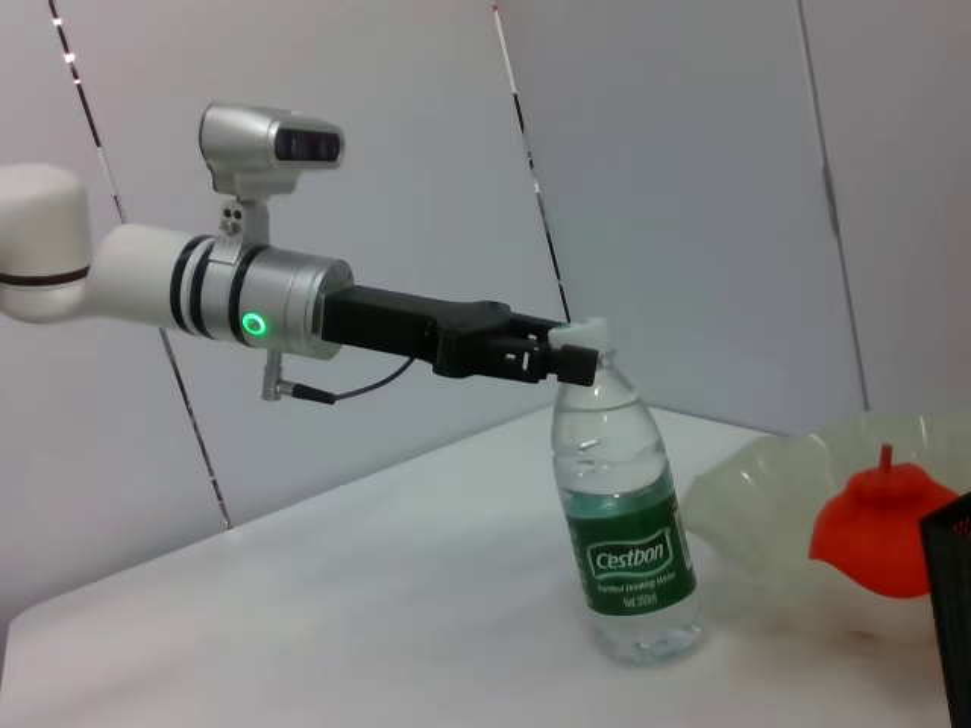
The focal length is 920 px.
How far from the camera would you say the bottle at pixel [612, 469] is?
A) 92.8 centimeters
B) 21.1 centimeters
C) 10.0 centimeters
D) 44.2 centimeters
D
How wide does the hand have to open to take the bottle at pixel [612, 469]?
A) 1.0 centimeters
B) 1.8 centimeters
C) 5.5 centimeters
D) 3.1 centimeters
C
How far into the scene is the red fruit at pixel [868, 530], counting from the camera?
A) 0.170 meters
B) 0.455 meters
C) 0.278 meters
B
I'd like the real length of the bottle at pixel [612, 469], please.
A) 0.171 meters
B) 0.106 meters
A
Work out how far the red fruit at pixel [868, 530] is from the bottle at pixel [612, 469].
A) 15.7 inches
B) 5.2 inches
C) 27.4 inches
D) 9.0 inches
B
